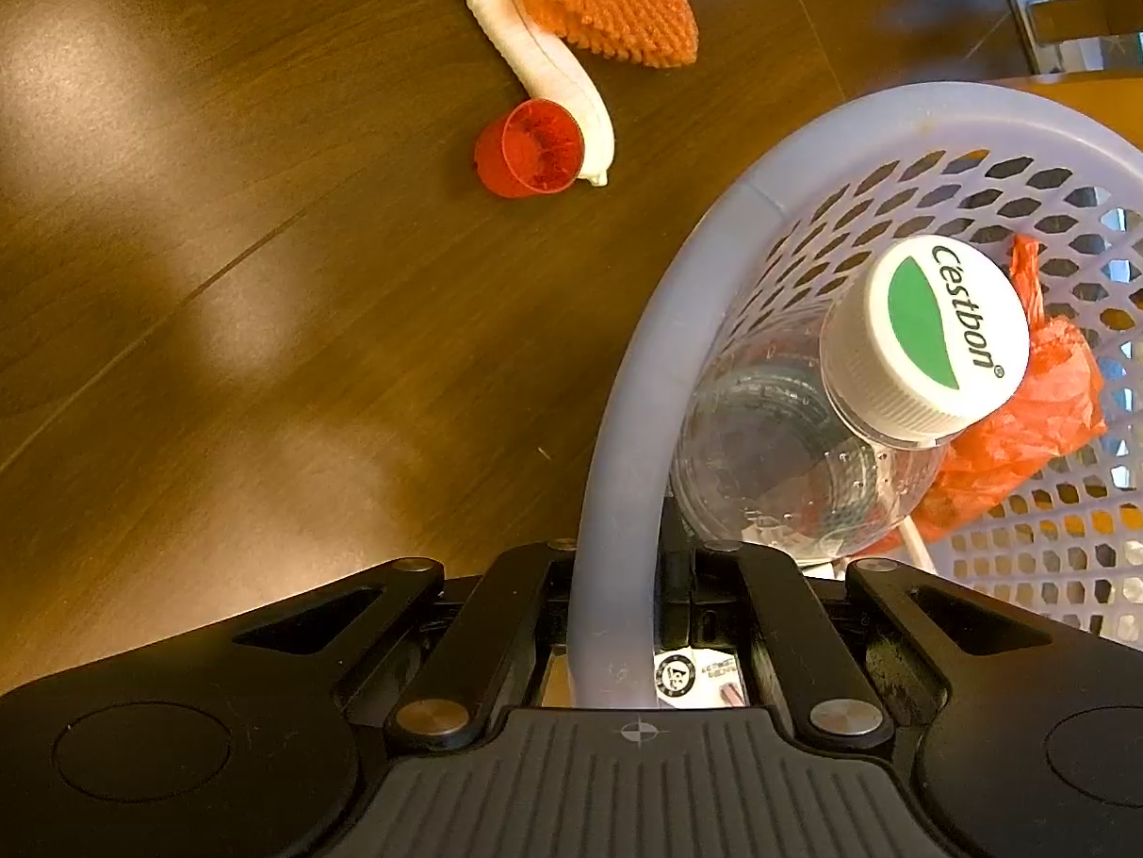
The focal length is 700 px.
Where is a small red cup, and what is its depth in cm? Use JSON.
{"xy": [527, 154], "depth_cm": 28.4}
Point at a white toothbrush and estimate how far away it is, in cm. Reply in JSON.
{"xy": [547, 69], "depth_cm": 27.9}
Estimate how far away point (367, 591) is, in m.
0.08
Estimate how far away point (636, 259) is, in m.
0.33
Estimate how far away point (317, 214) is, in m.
0.24
